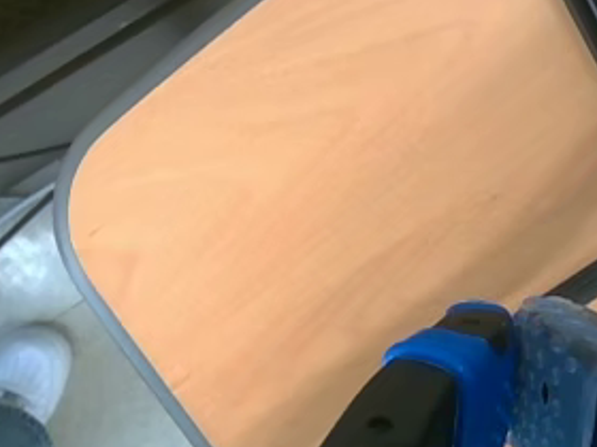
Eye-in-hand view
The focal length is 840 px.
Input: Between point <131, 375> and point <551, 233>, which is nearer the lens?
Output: Point <551, 233> is closer.
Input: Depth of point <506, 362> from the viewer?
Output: Somewhere near 0.118 m.
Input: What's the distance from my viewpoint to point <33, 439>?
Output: Approximately 1.025 m.
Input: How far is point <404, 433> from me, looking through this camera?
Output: It's roughly 0.089 m from the lens.
